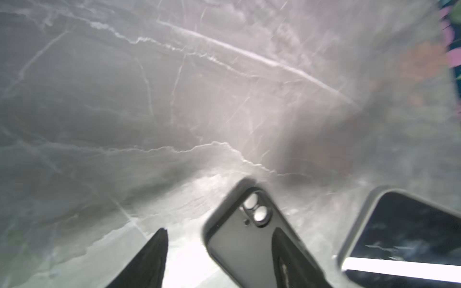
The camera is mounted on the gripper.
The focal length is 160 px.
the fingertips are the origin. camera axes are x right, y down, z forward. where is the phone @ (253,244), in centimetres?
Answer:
(3.4, 4.4, 7.0)
